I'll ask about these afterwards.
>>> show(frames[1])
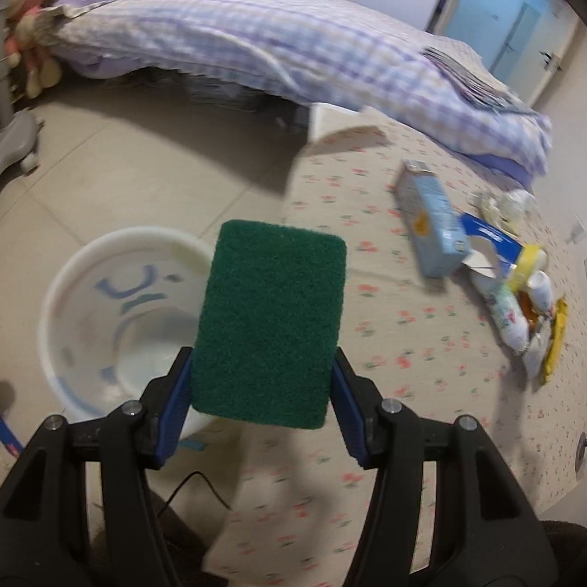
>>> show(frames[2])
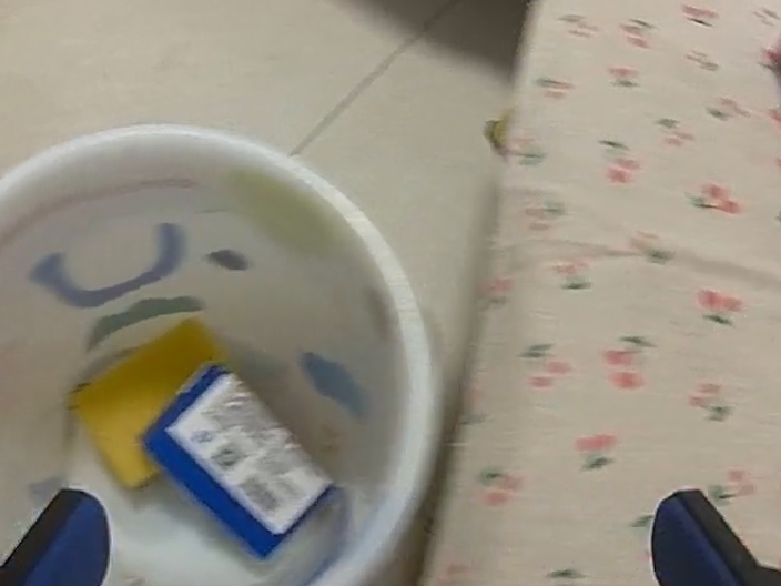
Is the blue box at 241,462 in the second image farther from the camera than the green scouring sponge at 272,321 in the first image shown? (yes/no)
Yes.
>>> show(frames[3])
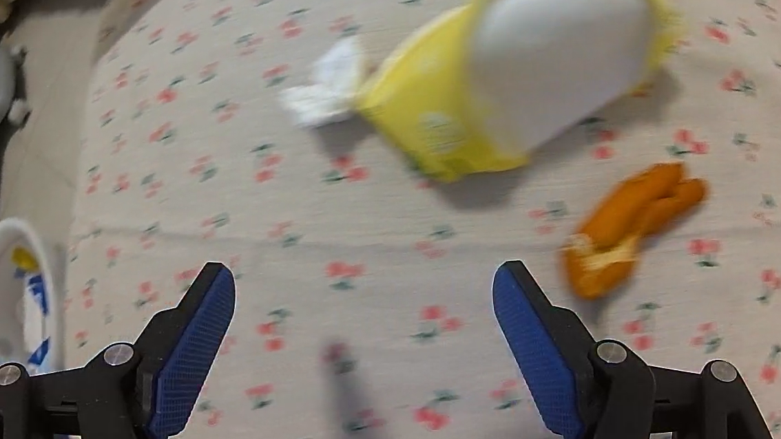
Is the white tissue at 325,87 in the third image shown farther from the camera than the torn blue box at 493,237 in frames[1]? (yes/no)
No.
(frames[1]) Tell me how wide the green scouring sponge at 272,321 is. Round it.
2 inches.
